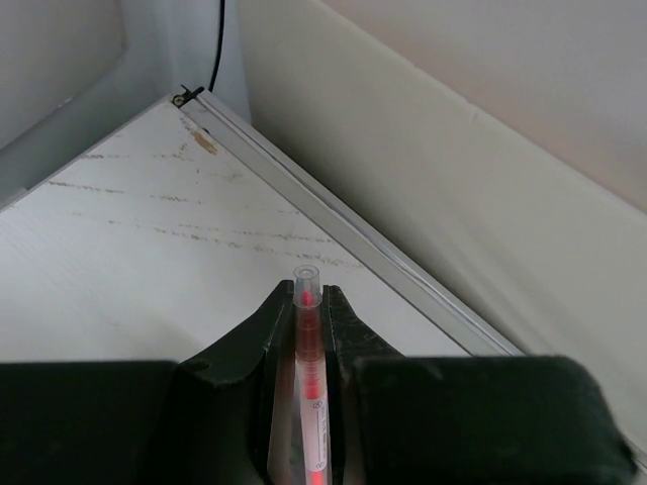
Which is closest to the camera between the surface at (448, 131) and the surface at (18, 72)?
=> surface at (448, 131)
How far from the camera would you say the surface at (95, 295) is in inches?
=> 12
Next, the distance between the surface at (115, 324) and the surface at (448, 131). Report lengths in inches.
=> 11
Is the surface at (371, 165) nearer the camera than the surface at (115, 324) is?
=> No.
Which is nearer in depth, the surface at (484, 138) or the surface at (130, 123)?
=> surface at (484, 138)
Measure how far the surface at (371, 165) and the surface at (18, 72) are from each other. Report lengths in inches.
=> 13
